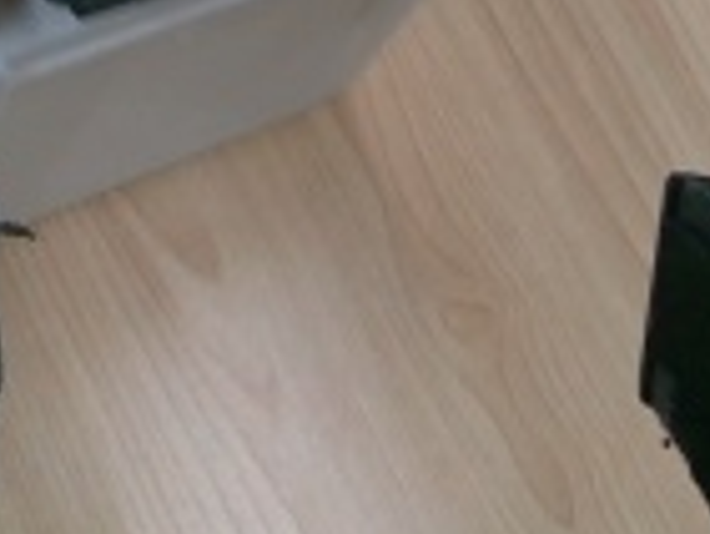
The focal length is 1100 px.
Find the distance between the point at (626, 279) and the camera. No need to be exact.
Roughly 32 centimetres from the viewpoint.
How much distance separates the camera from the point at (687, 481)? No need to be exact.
31 centimetres.
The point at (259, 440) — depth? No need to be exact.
I'd say 28 centimetres.
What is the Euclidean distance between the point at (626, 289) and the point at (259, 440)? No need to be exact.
Roughly 11 centimetres.
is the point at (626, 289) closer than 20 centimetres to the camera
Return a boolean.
False
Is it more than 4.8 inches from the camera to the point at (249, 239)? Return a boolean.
True
